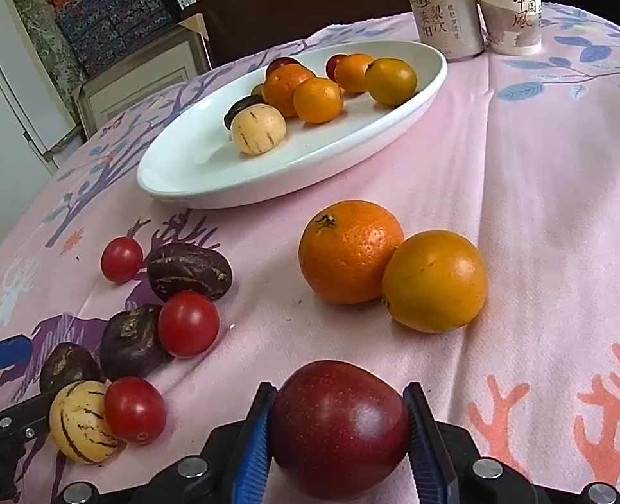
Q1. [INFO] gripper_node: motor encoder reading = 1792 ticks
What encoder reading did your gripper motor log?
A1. The logged encoder reading was 1792 ticks.

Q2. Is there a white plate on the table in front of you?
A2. Yes, there is.

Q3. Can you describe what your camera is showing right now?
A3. A gripper is around a dark red round fruit above a pink patterned tablecloth, with orange fruits, small red and dark brown items, and a white oval plate of more fruit nearby.

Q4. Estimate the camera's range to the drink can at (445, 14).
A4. 30.5 cm.

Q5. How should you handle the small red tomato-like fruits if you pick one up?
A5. Grip them gently with light, even pressure so the skin doesn't split.

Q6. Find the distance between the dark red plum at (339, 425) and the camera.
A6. 9.0 cm.

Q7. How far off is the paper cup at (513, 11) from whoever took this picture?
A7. 27.4 cm.

